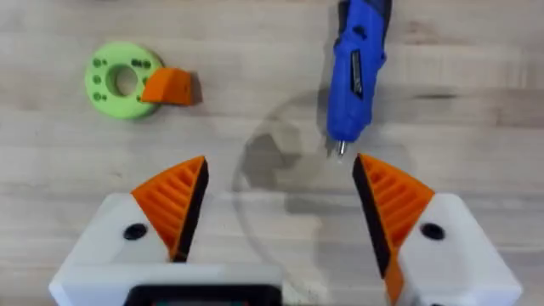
**How far away does the spot at pixel (289, 130) sit from the point where this was shot?
A: 36.4 cm
B: 9.7 cm
C: 18.8 cm
D: 5.0 cm**
A

**What depth does the camera see the spot at pixel (299, 91) at?
A: 36.0 cm
B: 24.0 cm**
A

**How far away from the viewer does the spot at pixel (365, 278) sit?
A: 37.7 cm
B: 68.7 cm**
A

**For this image, determine the depth of the spot at pixel (117, 176).
A: 74.6 cm
B: 38.1 cm
C: 9.9 cm
D: 19.4 cm**
B

**Is the spot at pixel (499, 179) more than 70 cm from where the picture was taken?
A: Yes
B: No**
B

**Compute the norm of the vector from the spot at pixel (117, 176) to the spot at pixel (207, 66).
A: 17.4 cm
B: 12.3 cm**
A

**please estimate depth for the spot at pixel (207, 66)
A: 36.3 cm
B: 18.4 cm
C: 9.3 cm
D: 71.5 cm**
A

**What's the depth to the spot at pixel (301, 136)?
A: 36.4 cm
B: 21.1 cm
C: 12.3 cm**
A

